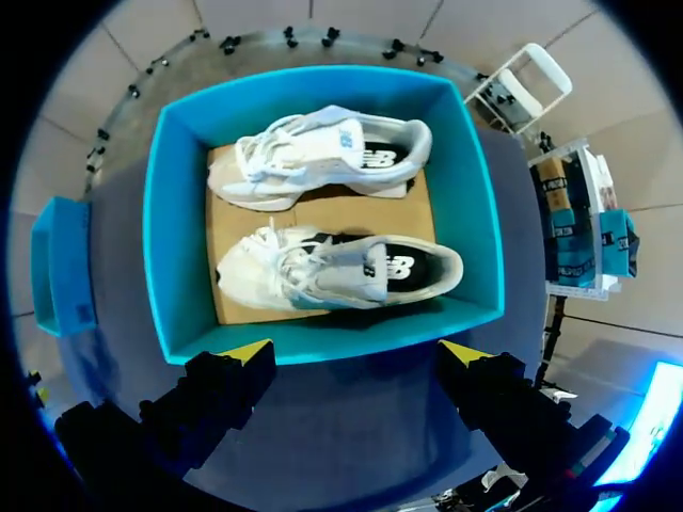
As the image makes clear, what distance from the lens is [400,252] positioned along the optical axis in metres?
0.28

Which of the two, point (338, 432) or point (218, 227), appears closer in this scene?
point (218, 227)

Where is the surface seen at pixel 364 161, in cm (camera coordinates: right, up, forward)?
(1.0, 13.2, 27.3)

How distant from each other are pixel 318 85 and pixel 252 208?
0.18 m

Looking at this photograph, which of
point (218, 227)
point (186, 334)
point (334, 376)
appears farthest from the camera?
point (334, 376)

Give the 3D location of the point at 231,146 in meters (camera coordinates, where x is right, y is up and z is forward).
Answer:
(-0.202, 0.186, 0.285)

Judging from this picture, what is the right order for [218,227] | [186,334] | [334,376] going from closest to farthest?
[186,334], [218,227], [334,376]

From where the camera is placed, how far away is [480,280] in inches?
9.45

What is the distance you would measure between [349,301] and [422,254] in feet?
0.40

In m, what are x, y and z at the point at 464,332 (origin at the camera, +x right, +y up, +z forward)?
(0.193, -0.125, 0.356)

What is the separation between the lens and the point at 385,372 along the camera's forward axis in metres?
0.33

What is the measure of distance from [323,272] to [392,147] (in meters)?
0.20

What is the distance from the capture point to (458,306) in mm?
257

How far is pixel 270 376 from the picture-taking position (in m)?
0.10

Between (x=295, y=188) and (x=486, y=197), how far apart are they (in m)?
0.21

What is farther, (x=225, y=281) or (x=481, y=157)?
(x=225, y=281)

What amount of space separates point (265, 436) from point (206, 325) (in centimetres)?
24.6

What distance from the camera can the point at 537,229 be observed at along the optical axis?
1.291 ft

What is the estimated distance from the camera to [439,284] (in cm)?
22.5

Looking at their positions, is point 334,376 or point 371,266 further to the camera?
point 334,376

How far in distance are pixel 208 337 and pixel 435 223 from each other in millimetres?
360

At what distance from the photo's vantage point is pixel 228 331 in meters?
0.26

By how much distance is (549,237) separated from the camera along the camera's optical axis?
954 mm
